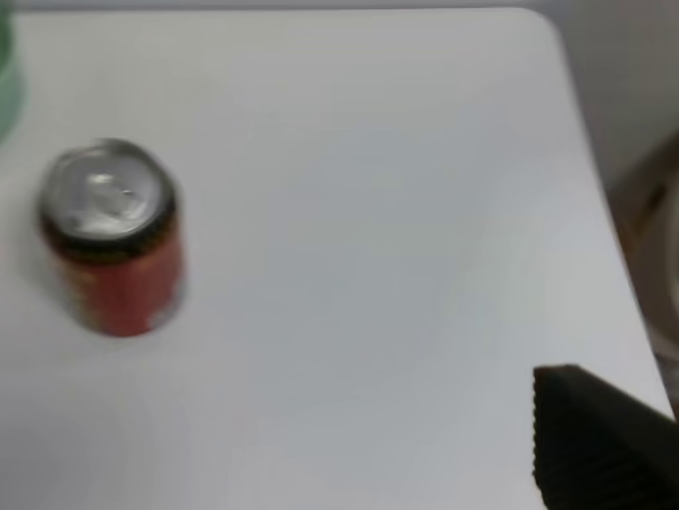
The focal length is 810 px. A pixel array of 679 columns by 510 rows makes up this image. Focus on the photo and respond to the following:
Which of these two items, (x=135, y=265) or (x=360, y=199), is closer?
(x=135, y=265)

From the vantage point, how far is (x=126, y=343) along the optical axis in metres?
0.422

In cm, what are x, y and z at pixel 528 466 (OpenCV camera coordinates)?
(9.8, 11.0, 41.9)

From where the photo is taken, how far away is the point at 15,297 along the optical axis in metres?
0.427

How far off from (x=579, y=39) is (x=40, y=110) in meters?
0.399

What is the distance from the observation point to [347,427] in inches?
16.38

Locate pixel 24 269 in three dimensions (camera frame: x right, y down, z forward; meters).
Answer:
(-0.164, 0.007, 0.435)

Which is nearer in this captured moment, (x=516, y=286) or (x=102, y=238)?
(x=102, y=238)

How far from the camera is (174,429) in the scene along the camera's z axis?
0.404 metres

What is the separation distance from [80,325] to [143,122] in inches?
5.26

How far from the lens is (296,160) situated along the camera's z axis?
1.616ft

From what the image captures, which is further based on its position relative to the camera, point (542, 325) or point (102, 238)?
point (542, 325)

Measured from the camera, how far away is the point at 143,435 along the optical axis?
40.1cm

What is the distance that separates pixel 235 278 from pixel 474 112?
198mm

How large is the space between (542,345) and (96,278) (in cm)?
24.4

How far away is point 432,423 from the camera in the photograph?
1.388 feet

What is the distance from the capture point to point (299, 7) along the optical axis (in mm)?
561

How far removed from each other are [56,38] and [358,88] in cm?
18.8

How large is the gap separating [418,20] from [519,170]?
0.440ft

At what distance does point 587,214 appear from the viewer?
1.652 ft

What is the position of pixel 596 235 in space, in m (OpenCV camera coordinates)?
(0.159, -0.012, 0.497)
